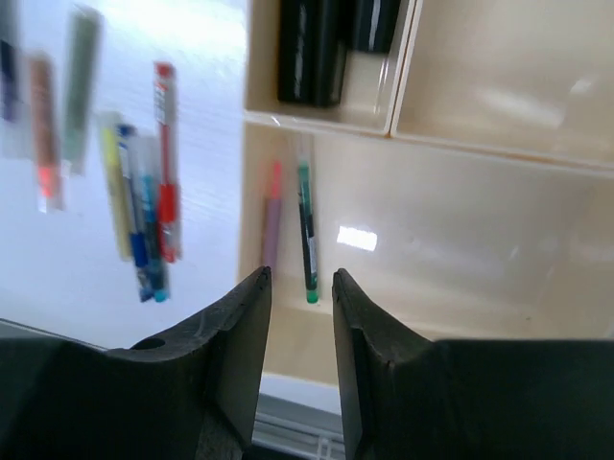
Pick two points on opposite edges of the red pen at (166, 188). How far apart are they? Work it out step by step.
True size ≈ 14.9 cm
Opposite edges: (163, 62), (169, 261)
Size in pixels = √((169 − 163)² + (261 − 62)²) = 199 px
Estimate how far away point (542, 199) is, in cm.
25.5
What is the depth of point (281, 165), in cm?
26.2
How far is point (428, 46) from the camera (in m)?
0.225
